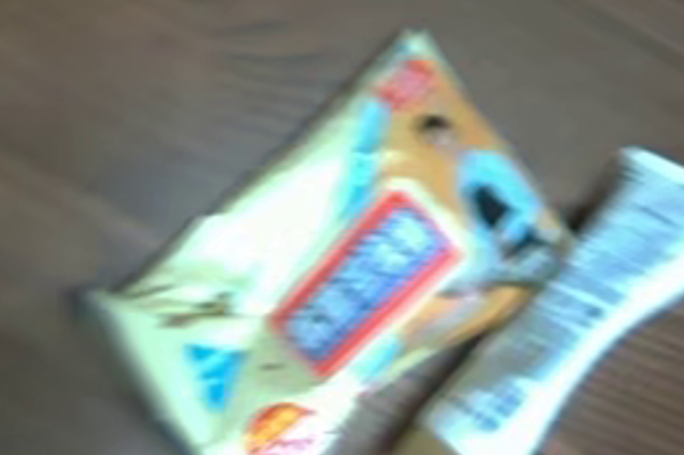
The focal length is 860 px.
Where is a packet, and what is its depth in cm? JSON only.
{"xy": [385, 245], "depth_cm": 37.3}
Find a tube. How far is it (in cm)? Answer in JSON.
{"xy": [677, 224], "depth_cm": 39.0}
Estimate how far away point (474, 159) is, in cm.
39.1
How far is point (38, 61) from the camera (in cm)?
39.9
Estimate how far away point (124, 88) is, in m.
0.404
